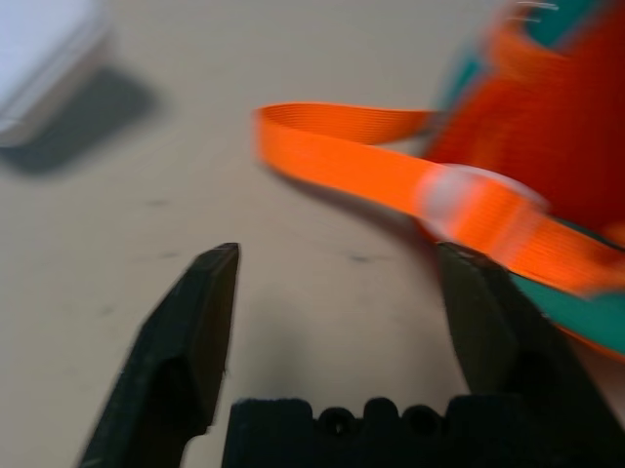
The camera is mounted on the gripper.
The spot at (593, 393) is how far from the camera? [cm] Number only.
7.0

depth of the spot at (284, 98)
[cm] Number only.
27.1

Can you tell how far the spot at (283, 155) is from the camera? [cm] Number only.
21.4

